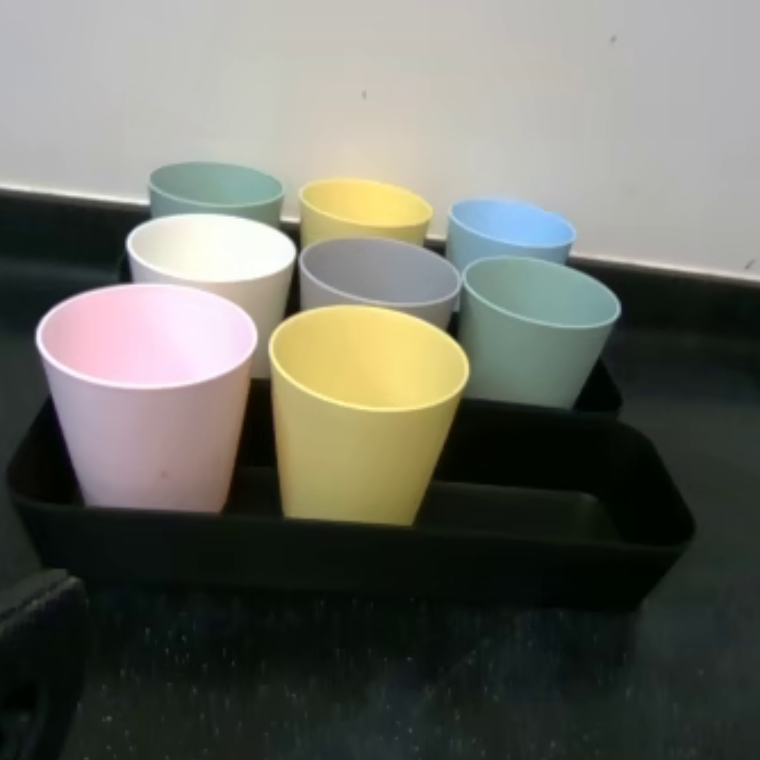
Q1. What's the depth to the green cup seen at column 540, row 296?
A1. 378 millimetres

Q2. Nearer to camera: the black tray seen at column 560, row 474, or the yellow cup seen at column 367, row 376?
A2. the yellow cup

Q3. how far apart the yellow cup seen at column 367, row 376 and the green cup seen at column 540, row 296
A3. 121 millimetres

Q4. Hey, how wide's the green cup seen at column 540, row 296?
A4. 66 millimetres

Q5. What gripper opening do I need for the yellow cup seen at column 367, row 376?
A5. 63 millimetres

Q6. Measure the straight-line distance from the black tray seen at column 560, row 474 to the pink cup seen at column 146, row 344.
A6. 196 millimetres

